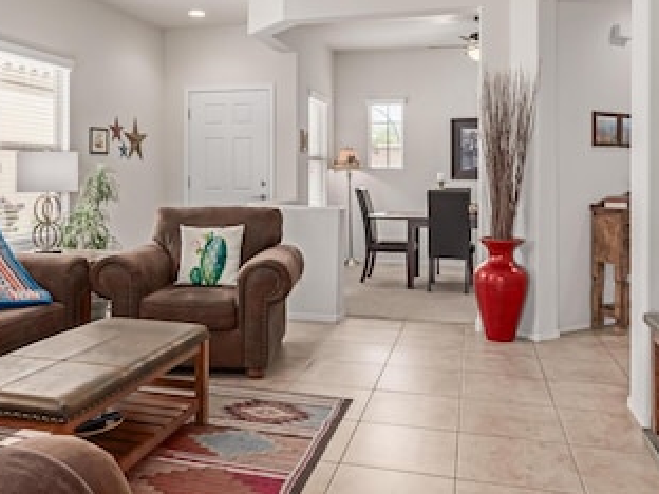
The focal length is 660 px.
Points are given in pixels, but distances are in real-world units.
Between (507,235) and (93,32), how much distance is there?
3699 mm

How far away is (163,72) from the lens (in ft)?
21.5

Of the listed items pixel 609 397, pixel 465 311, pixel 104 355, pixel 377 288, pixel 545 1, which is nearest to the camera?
pixel 104 355

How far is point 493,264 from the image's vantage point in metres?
4.66

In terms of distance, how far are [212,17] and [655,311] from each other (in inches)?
183

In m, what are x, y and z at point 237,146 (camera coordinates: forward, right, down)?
(6.49, -0.93, -1.01)

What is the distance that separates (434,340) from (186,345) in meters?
2.26

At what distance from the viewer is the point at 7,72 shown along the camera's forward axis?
14.6ft

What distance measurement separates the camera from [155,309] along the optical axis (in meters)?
3.69

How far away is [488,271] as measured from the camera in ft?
15.3

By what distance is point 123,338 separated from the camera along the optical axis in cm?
275

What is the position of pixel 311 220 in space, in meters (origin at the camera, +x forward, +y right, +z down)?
(5.08, -0.15, -0.22)

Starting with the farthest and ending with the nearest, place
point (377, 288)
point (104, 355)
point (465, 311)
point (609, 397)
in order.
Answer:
point (377, 288) > point (465, 311) > point (609, 397) > point (104, 355)

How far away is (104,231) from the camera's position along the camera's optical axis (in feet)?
16.0

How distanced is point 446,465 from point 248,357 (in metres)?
1.34

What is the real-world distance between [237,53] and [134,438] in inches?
179

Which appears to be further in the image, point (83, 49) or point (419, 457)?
point (83, 49)

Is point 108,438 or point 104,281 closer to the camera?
point 108,438

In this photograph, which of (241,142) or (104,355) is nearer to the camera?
(104,355)

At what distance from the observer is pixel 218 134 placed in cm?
653

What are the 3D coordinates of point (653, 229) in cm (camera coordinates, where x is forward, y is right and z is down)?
(307, 142, -10)

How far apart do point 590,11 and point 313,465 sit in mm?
3905

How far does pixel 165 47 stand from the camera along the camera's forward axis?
6.54 m
